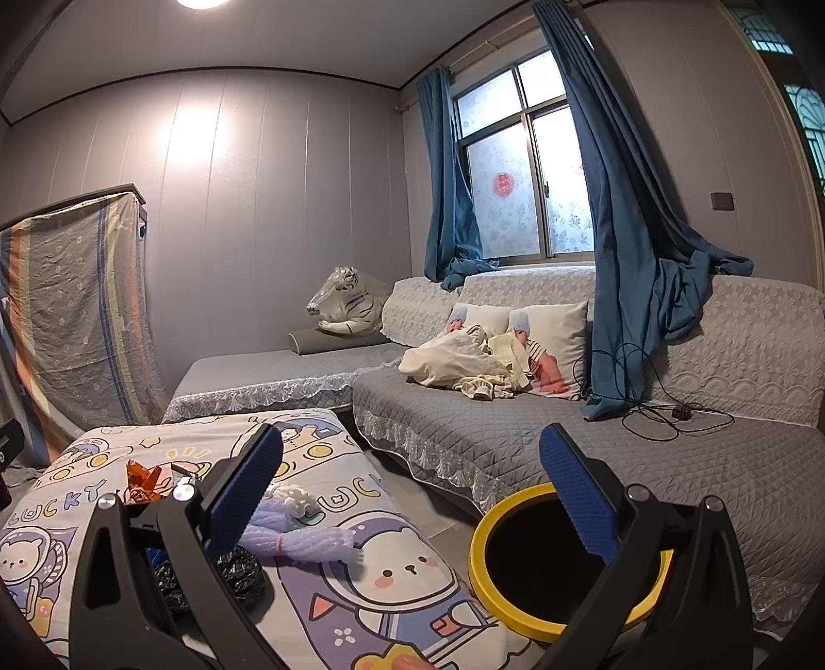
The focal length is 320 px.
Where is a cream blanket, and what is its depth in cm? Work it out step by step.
Position in the image: (468, 361)
Endpoints: (410, 349), (526, 372)
Apparent size = √((526 − 410)² + (372 − 349)²) = 118 px
Actual size ≈ 48.9 cm
Depth = focal length × actual size ÷ apparent size = 320 × 48.9 ÷ 118 = 132.6 cm
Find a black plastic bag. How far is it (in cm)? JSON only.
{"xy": [242, 571], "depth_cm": 19.8}
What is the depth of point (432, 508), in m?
1.093
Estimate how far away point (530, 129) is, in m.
1.687
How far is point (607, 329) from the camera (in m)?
1.009
